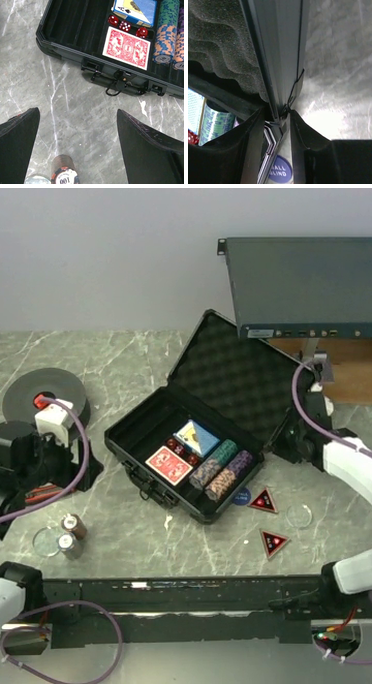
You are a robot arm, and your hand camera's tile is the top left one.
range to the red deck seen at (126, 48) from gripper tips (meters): 0.210
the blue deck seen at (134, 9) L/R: right
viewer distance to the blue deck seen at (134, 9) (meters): 0.333
